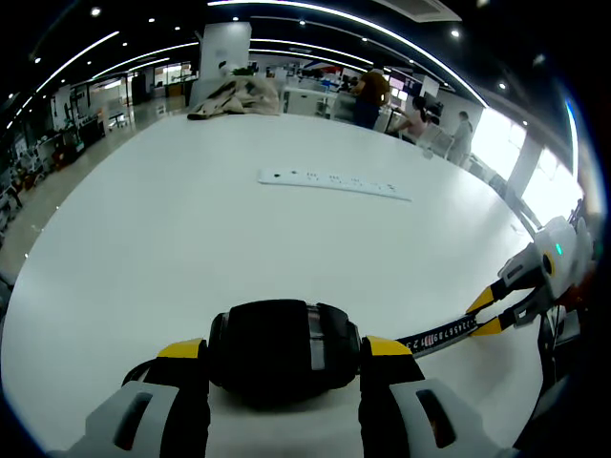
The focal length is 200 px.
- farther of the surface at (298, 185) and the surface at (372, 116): the surface at (372, 116)
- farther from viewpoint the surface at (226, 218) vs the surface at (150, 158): the surface at (150, 158)
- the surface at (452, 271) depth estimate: 24 centimeters
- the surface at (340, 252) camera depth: 23 centimeters
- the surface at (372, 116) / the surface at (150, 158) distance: 273 centimeters
